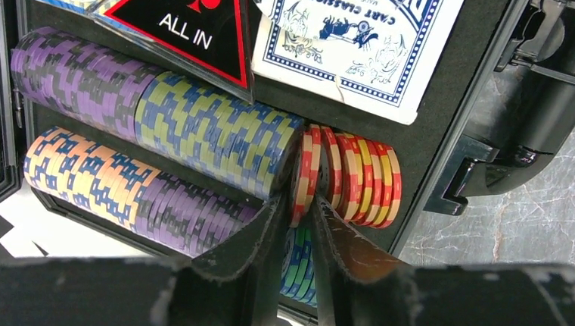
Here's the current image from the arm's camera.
Comparing the point at (87, 233) and the point at (390, 286), the smaller distance from the camera belongs to the point at (390, 286).
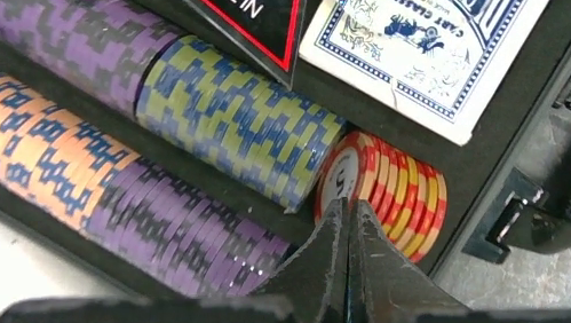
Comparing the point at (453, 178) and the point at (462, 290), the smaller distance from the camera belongs to the point at (453, 178).
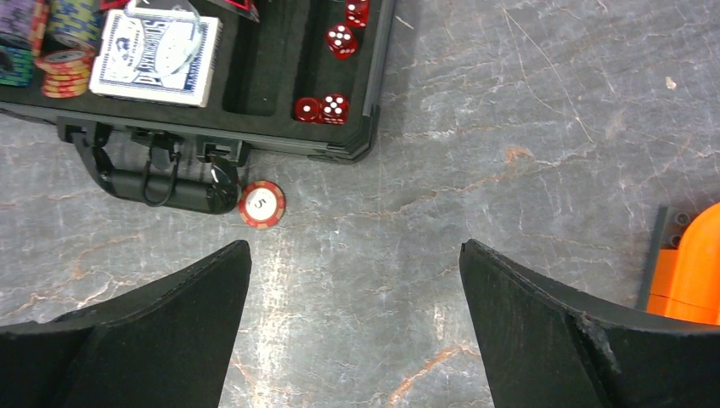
Comparing the point at (47, 295) and the point at (222, 164), the smaller distance from the camera belongs to the point at (222, 164).
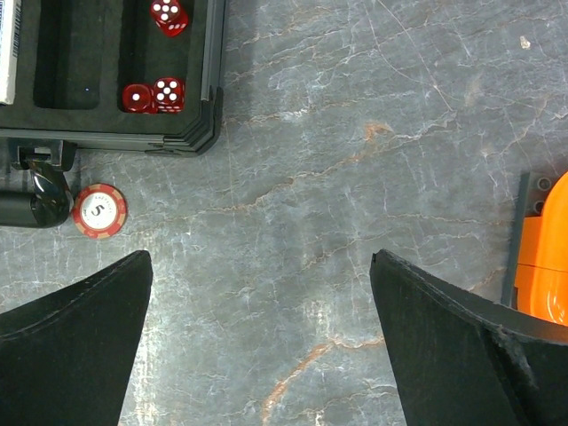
Comparing the point at (101, 96) and the point at (314, 81), the smaller distance from the camera belongs to the point at (101, 96).
